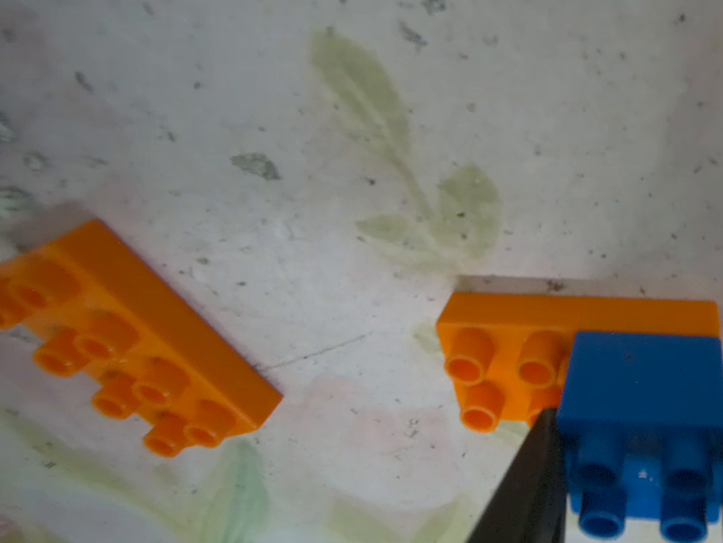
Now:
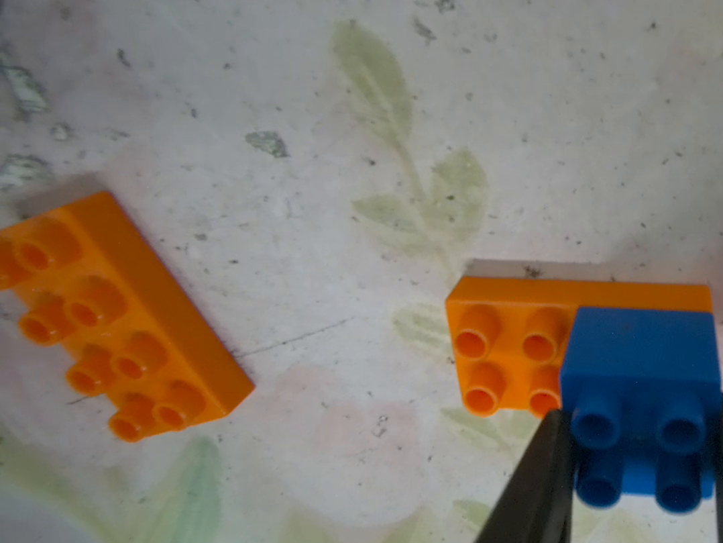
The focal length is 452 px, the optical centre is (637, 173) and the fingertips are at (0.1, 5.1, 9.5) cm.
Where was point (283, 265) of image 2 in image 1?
[292, 285]
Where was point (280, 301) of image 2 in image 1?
[295, 319]
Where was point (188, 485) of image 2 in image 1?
[234, 479]
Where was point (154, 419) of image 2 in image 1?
[186, 437]
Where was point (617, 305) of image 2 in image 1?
[618, 330]
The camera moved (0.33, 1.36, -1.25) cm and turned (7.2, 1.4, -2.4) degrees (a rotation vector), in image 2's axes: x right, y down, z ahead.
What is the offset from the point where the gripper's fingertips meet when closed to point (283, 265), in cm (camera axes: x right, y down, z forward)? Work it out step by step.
Match in image 1: (292, 285)
Lens distortion: small
Without the rotation = (292, 285) rotated by (-7.2, -1.4, 2.4) degrees = (254, 335)
Disparity in y = 335 − 265 = 70 px
Pixels from centre = 335 − 173 = 162 px
Depth = (focal length × move down − pixels from centre × move ahead) ÷ disparity = (452 × 1.36 − 162 × (-1.25)) ÷ 70 = (614.72 − (-202.5)) ÷ 70 = 817.22 ÷ 70 = 11.7 cm
Right of the camera ≈ -9.2 cm
Down from the camera ≈ 2.2 cm
From the fingertips = (right, down, depth) − fingertips = (-9.2, 2.2, 11.7) − (0.1, 5.1, 9.5) = (-9.3, -2.9, 2.2) cm
Would closing now pinch that exact spot? no
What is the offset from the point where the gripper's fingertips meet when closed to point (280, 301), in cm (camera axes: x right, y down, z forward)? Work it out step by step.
Match in image 1: (295, 319)
Lens distortion: small
Without the rotation = (295, 319) rotated by (-7.2, -1.4, 2.4) degrees = (252, 372)
Disparity in y = 372 − 301 = 71 px
Pixels from centre = 372 − 173 = 199 px
Depth = (focal length × move down − pixels from centre × move ahead) ÷ disparity = (452 × 1.36 − 199 × (-1.25)) ÷ 71 = (614.72 − (-248.75)) ÷ 71 = 863.47 ÷ 71 = 12.2 cm
Right of the camera ≈ -9.7 cm
Down from the camera ≈ 3.2 cm
From the fingertips = (right, down, depth) − fingertips = (-9.7, 3.2, 12.2) − (0.1, 5.1, 9.5) = (-9.8, -1.9, 2.7) cm
Would closing now pinch that exact spot? no
